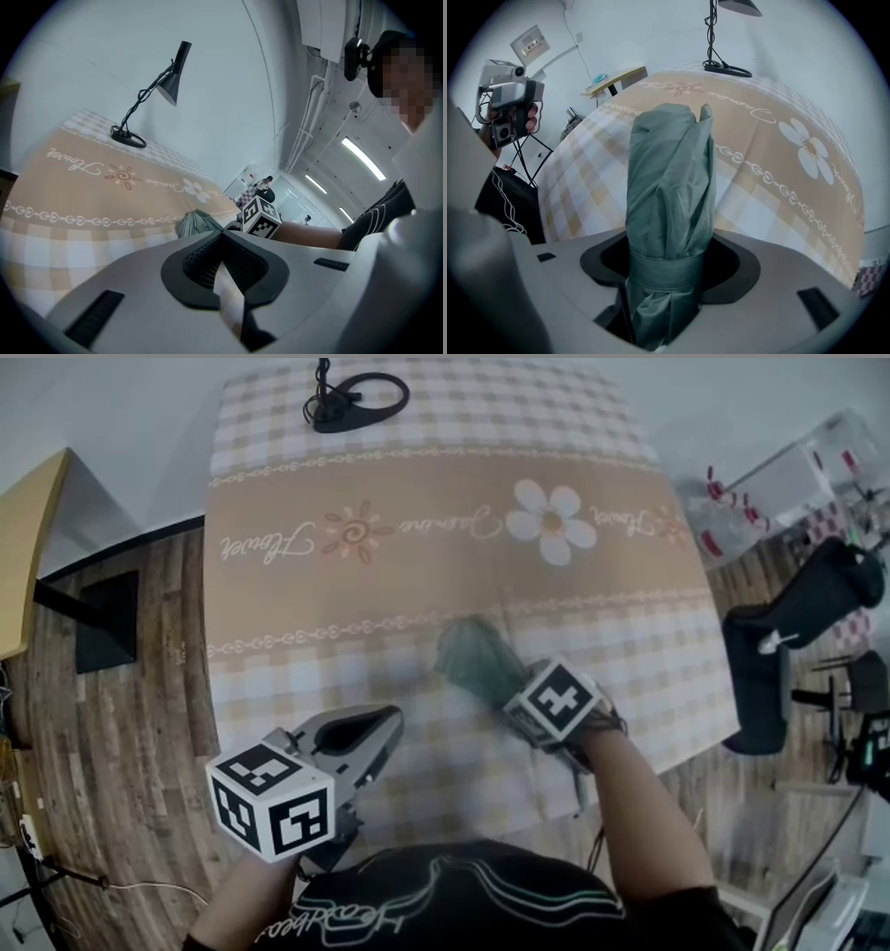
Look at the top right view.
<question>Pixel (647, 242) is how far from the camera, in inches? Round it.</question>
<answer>3 inches.</answer>
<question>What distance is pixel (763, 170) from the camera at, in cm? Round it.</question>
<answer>12 centimetres.</answer>
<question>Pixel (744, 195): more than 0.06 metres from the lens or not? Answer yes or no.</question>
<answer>Yes.</answer>
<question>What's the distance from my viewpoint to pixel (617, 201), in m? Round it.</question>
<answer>0.14 metres.</answer>
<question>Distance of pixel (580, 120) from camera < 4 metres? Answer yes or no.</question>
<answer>Yes.</answer>
